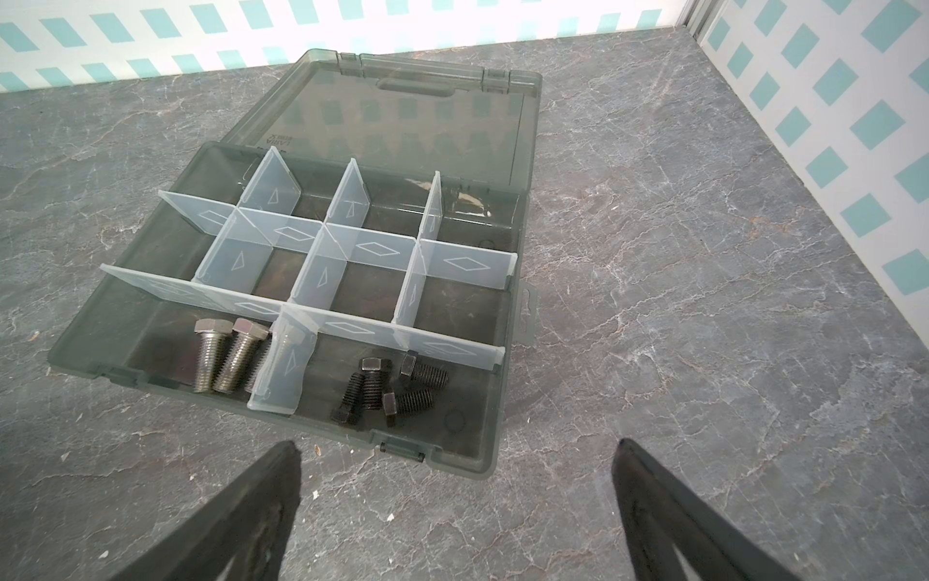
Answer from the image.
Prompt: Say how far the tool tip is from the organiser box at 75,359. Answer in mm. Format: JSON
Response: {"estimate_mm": 286}

